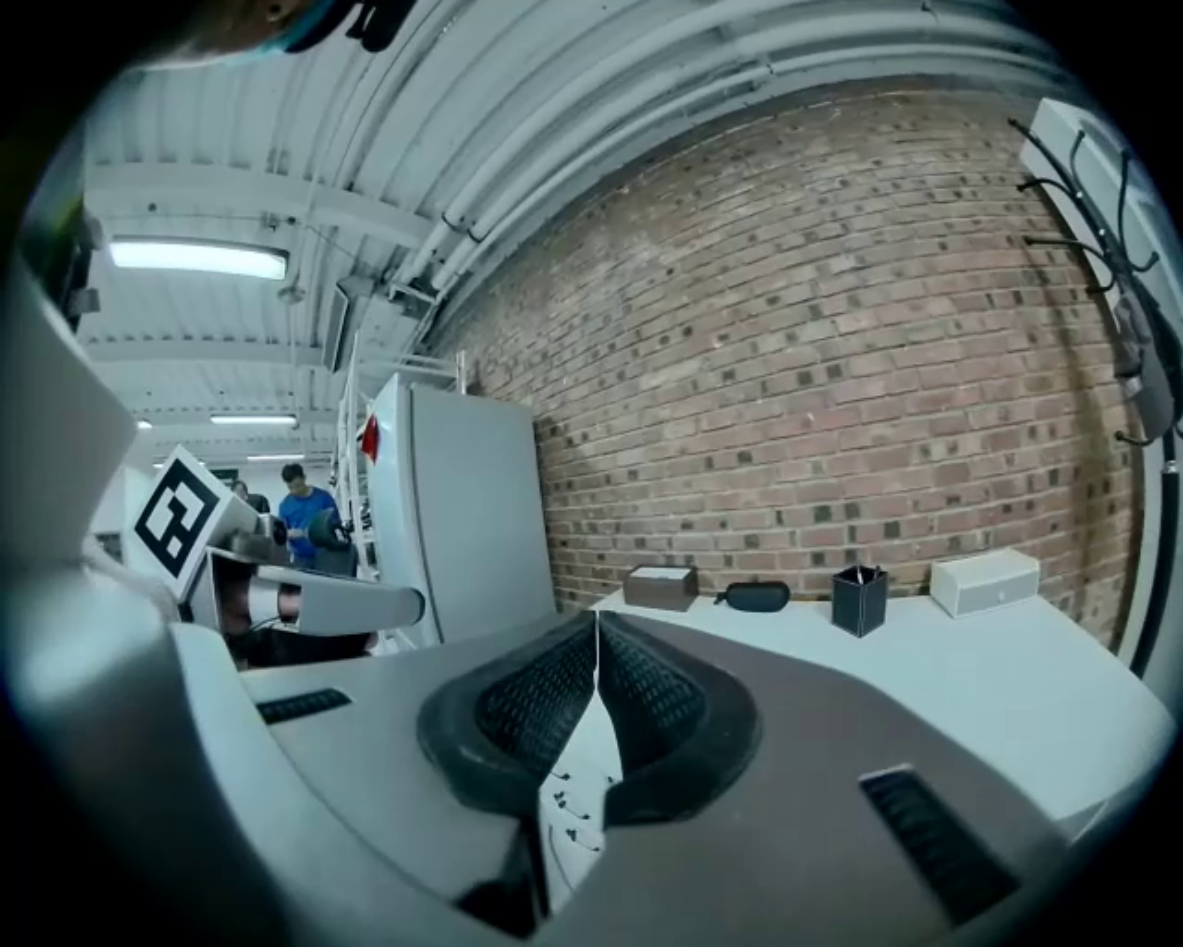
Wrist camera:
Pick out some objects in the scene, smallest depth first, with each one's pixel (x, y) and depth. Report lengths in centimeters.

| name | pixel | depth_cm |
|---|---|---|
| brown tissue box | [649, 587] | 76.9 |
| white refrigerator | [453, 479] | 82.4 |

